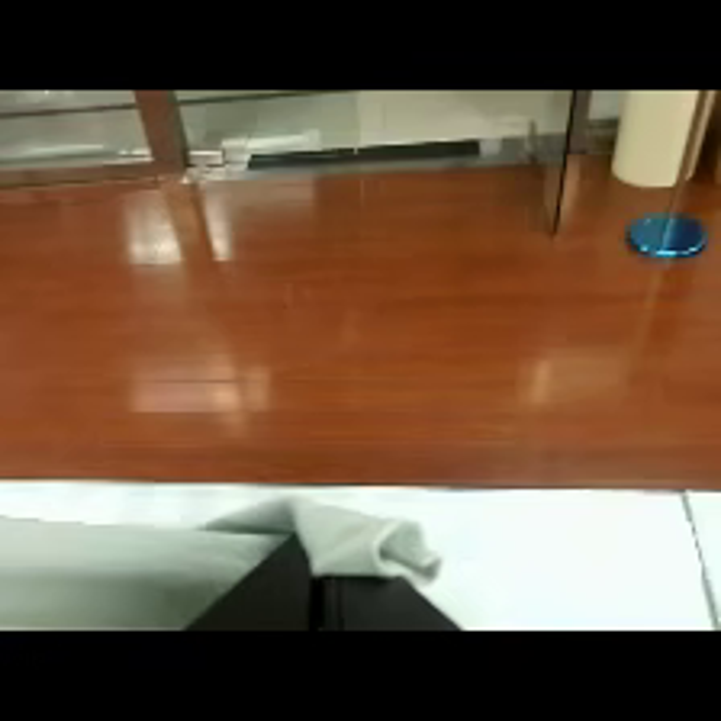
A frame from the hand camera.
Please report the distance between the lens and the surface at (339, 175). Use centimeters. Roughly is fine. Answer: 129
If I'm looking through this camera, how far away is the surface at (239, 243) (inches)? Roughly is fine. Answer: 46
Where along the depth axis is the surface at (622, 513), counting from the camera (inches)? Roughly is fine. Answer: 29
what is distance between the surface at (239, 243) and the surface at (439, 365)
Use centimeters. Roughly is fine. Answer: 42
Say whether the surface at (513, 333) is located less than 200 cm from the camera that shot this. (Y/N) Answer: Y
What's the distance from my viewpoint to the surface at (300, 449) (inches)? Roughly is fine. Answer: 33
